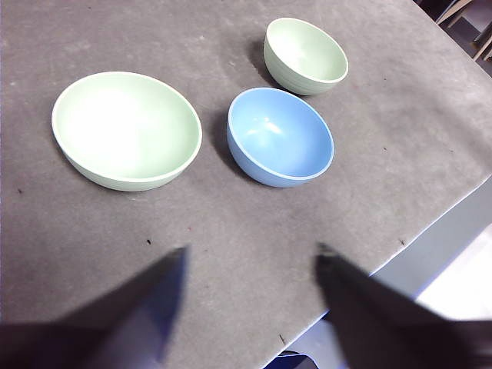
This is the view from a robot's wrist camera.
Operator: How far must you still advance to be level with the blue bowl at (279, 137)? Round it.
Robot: 36 cm.
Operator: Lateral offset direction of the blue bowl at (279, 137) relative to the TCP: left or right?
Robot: Right.
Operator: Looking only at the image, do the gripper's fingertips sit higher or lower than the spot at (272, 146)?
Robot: Lower.
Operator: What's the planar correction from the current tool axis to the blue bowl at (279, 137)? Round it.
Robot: Right 4 cm / down 4 cm.
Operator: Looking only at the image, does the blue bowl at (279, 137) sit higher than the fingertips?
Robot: Yes.
